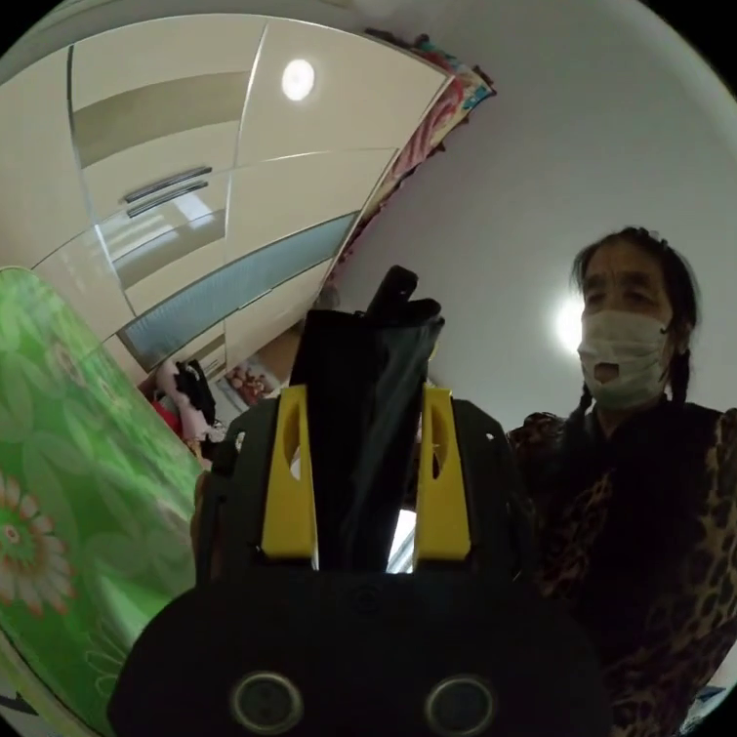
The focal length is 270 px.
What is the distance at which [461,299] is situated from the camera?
240.1 cm

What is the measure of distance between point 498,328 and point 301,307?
1.800 m

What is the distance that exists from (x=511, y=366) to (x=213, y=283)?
103.38 inches

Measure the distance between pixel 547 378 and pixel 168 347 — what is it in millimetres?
3082

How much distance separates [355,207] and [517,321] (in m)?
1.720

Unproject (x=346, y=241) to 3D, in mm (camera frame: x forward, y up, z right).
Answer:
(1833, 902, -152)

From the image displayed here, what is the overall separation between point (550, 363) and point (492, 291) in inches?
36.40

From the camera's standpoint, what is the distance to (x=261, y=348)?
8.100ft

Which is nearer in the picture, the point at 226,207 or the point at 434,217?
the point at 226,207

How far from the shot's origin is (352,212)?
1.476 m

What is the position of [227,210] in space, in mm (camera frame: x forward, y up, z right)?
(750, 531, -454)

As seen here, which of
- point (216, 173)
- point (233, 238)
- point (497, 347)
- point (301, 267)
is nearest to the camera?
point (216, 173)

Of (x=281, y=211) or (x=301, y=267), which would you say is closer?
(x=281, y=211)

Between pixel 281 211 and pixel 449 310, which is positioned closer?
pixel 281 211

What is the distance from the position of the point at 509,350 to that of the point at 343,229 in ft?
6.180

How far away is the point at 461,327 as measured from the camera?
2569 mm

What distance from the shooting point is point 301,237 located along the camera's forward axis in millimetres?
1308

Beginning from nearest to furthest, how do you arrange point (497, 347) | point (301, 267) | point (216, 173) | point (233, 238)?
point (216, 173) → point (233, 238) → point (301, 267) → point (497, 347)

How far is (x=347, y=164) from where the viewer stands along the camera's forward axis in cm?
99.2

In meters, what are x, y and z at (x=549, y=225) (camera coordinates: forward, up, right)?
(1.714, 1.127, 1.408)

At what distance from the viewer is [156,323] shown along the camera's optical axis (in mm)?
896

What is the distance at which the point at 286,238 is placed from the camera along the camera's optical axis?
1211 mm

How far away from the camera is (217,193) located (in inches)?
25.57
